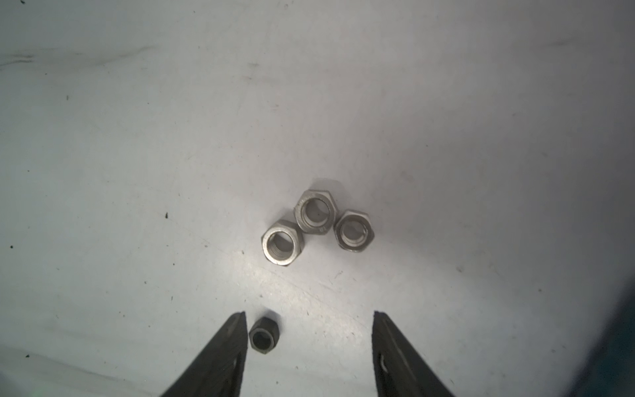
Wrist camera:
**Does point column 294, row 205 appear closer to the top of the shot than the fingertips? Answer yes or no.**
Yes

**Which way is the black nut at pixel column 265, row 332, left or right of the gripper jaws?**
Left

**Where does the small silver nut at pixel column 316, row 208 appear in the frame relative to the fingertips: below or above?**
Above

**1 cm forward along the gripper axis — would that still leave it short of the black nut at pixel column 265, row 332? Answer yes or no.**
Yes

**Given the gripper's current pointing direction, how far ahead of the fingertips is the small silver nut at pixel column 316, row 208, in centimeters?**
5.8 cm

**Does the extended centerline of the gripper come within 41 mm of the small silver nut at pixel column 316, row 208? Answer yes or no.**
Yes

